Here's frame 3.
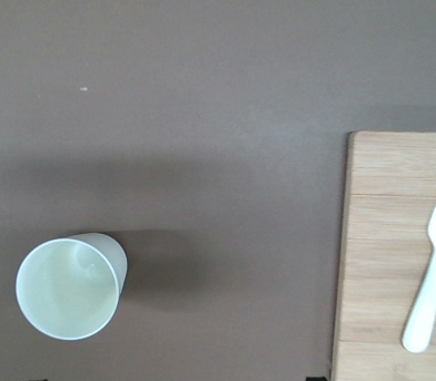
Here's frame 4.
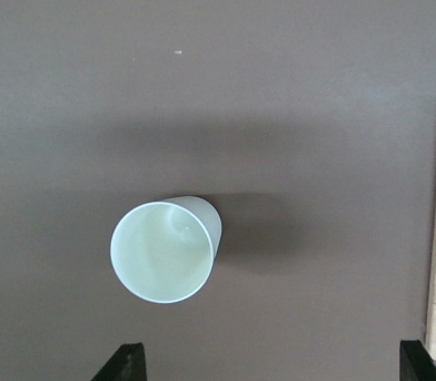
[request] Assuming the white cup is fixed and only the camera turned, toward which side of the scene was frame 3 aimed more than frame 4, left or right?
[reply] right
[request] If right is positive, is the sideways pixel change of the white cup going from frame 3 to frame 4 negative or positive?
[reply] positive
